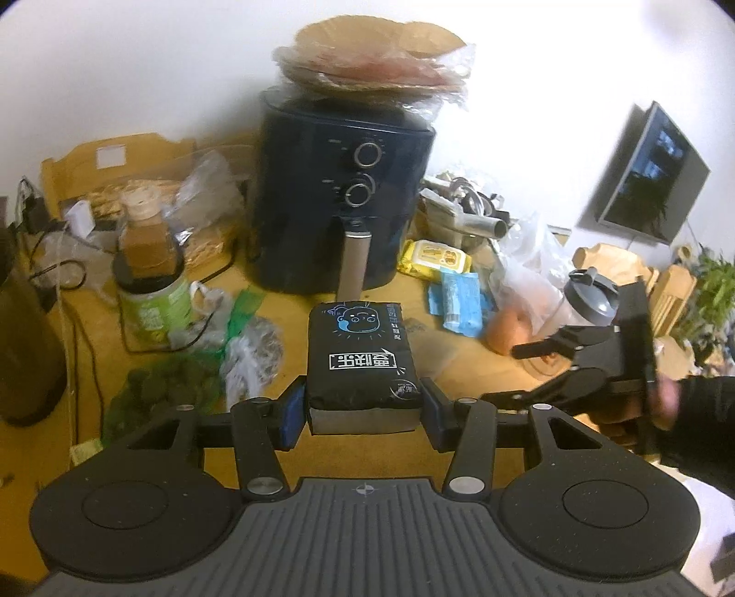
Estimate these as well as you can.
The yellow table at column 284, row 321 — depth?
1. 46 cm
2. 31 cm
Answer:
1.
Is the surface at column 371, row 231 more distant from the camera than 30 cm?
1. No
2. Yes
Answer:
2.
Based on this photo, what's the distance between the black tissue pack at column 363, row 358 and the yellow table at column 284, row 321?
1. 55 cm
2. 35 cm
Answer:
2.
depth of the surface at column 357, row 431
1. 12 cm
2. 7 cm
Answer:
1.
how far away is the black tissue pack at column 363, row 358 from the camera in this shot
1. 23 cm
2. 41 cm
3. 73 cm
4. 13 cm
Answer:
4.
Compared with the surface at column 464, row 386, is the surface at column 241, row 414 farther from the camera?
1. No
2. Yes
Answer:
1.
